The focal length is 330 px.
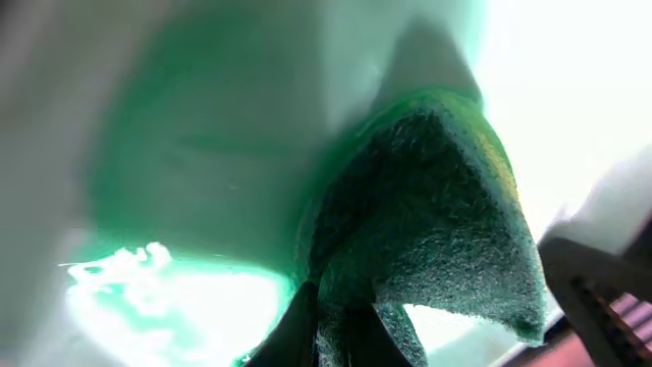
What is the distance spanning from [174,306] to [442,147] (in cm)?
8.2

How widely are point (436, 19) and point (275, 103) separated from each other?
3.9 cm

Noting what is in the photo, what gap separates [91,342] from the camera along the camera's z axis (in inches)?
3.36

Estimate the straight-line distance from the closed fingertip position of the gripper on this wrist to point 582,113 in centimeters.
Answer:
9.8

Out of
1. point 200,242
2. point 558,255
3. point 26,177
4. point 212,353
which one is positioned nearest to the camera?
point 26,177

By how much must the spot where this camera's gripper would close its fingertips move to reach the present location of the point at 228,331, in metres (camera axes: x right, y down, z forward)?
(-0.030, 0.012, 0.006)

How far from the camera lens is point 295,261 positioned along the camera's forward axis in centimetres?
9.3

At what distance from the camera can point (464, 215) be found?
88 millimetres

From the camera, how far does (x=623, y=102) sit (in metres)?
0.107

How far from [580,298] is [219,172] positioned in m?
0.147

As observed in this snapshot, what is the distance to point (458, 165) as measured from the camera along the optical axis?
0.085 m

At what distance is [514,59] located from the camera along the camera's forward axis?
0.274 feet

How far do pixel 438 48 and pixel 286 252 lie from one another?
6.4 cm

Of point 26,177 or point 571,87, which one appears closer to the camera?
point 26,177

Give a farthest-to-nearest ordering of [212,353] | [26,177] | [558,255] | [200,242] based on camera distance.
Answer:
[558,255]
[212,353]
[200,242]
[26,177]

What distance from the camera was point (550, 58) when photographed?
0.287ft

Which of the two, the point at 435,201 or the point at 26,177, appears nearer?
the point at 26,177

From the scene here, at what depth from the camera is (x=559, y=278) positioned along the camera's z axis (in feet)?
0.451

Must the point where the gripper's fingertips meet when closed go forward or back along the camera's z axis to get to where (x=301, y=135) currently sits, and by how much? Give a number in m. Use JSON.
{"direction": "back", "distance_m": 0.020}

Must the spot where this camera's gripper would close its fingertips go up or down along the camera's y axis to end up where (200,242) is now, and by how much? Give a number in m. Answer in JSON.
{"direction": "up", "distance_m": 0.019}

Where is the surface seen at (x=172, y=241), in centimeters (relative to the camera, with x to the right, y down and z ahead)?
(-3.7, 1.4, 7.9)

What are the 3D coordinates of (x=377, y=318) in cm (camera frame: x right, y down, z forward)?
(1.0, 2.9, 7.1)

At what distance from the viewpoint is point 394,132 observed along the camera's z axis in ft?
0.264

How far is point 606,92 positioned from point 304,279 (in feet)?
0.355

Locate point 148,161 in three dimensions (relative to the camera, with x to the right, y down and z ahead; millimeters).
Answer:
(-37, -5, 67)

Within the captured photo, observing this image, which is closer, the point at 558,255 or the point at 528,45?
the point at 528,45

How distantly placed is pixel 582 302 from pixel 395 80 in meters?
0.125
